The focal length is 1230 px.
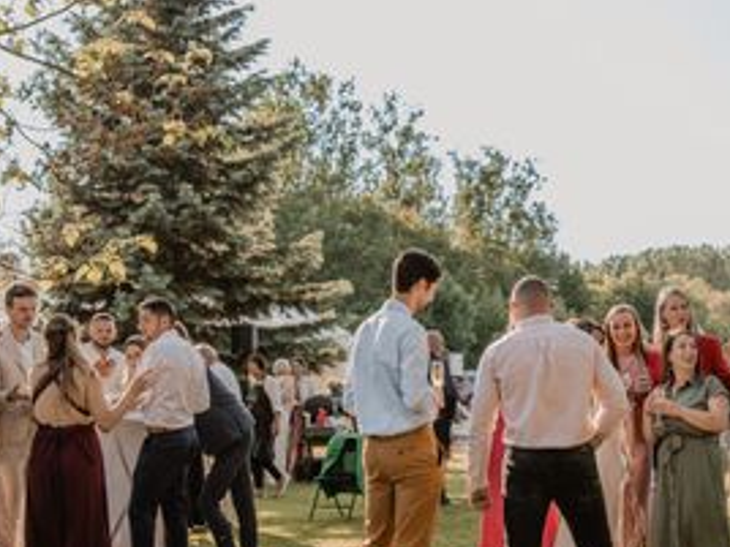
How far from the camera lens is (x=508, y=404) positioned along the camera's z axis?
6871 mm

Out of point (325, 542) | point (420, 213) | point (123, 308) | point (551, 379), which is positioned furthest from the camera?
point (420, 213)

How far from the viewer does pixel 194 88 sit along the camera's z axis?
10816 mm

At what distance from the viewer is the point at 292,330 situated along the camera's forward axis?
27748 millimetres

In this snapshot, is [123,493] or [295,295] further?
[295,295]

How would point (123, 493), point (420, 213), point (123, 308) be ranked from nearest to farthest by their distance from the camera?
1. point (123, 493)
2. point (123, 308)
3. point (420, 213)

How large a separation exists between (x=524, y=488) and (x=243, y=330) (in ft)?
57.2

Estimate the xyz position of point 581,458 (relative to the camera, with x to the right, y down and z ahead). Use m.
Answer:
(1.20, 1.03, 6.74)

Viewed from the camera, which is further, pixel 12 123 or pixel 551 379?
pixel 12 123

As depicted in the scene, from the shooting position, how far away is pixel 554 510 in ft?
26.7

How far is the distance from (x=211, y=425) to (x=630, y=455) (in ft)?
11.5

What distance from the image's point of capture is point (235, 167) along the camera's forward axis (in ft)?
82.7

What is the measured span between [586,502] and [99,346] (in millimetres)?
5529

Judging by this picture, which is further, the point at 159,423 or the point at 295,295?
the point at 295,295

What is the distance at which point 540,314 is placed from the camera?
703cm

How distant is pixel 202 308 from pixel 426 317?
3537 centimetres

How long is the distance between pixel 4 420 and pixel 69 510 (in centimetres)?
169

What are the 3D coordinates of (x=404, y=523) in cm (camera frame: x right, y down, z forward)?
(22, 140, 686)

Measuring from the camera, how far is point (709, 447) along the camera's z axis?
314 inches

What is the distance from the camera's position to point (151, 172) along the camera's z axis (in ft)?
80.5

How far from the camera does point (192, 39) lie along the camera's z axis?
25900 mm

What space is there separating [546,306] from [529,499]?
1130 millimetres

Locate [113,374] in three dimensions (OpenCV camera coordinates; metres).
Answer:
(-2.22, 0.89, 11.05)
